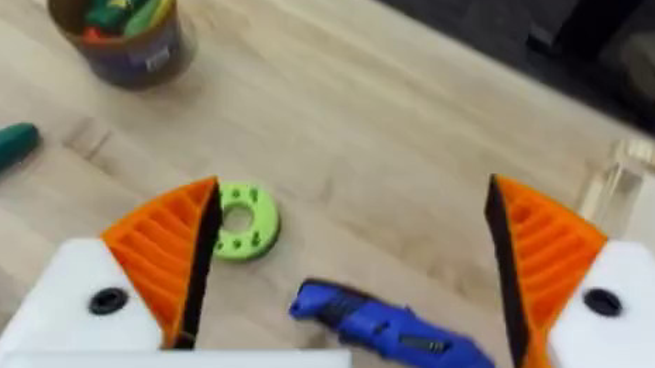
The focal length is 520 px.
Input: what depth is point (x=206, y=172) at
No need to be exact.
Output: 0.60 m.
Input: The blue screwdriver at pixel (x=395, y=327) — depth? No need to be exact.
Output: 0.49 m.
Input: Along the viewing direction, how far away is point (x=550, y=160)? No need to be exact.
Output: 0.62 m.
